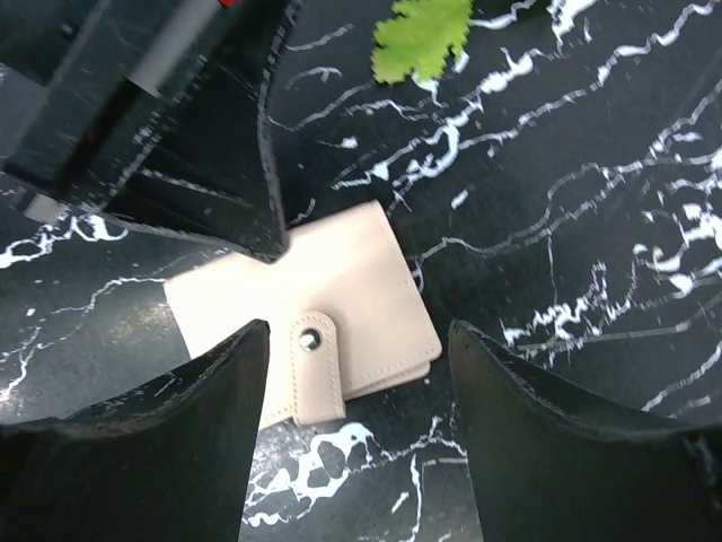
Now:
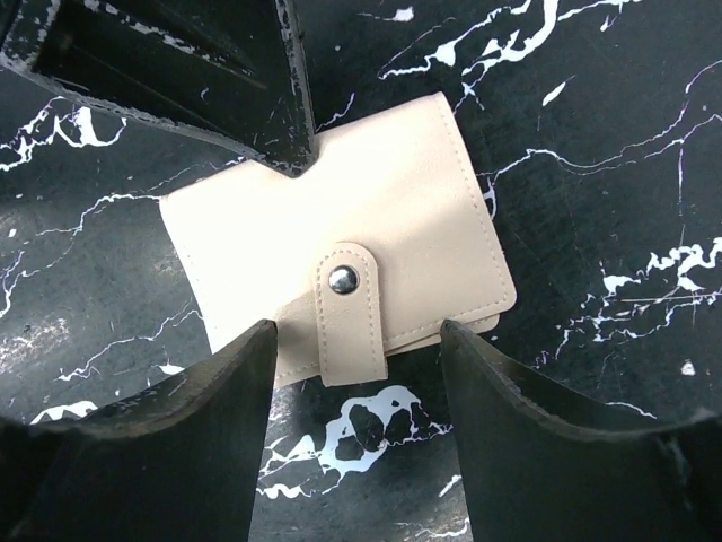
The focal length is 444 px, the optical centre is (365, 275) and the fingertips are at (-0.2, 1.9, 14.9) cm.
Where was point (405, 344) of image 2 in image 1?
[359, 389]
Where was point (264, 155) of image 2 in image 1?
[249, 249]
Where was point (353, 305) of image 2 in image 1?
[318, 359]
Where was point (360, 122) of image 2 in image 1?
[319, 221]
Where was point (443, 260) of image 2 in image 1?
[385, 323]
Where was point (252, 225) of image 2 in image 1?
[239, 302]
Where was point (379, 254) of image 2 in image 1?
[337, 319]
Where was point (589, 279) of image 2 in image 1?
[493, 333]
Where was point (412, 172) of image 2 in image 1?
[359, 259]
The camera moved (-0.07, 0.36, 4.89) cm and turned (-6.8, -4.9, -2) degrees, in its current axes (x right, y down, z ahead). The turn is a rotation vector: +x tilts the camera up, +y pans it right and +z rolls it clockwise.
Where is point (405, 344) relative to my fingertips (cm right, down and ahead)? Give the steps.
In image 1: (359, 389)
Lens distortion: small
With the camera's turn undone = (359, 389) rotated by (6.8, 4.9, 2) degrees = (394, 335)
Disparity in x = 394 - 405 = -11 px
Pixels from centre = 394 - 365 = 29 px
Depth = (focal length · move right - pixels from centre · move ahead) / disparity = (444 · (-0.07) - 29 · 4.89) / (-11) = (-31.08 - 141.81) / (-11) = -172.89 / (-11) = 15.7 cm
Right of the camera = (x - centre x) · depth / focal length = (405 - 365) · 15.7 / 444 = 1.4 cm
Down from the camera = (y - centre y) · depth / focal length = (344 - 275) · 15.7 / 444 = 2.4 cm
From the fingertips = (right, down, depth) - fingertips = (1.4, 2.4, 15.7) - (-0.2, 1.9, 14.9) = (1.6, 0.5, 0.8) cm
Would the fingertips close on that exact spot? yes
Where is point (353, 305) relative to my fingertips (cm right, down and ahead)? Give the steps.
In image 1: (318, 359)
Lens distortion: small
With the camera's turn undone = (318, 359) rotated by (6.8, 4.9, 2) degrees = (355, 304)
Disparity in x = 355 - 353 = 2 px, too small to triangulate
Depth by eye ≈ 14.3 cm
Right of the camera = (x - centre x) · depth / focal length = (353 - 365) · 14.3 / 444 = -0.4 cm
Down from the camera = (y - centre y) · depth / focal length = (305 - 275) · 14.3 / 444 = 1.0 cm
From the fingertips = (right, down, depth) - fingertips = (-0.4, 1.0, 14.3) - (-0.2, 1.9, 14.9) = (-0.2, -0.9, -0.6) cm
Would the fingertips close on that exact spot? maybe
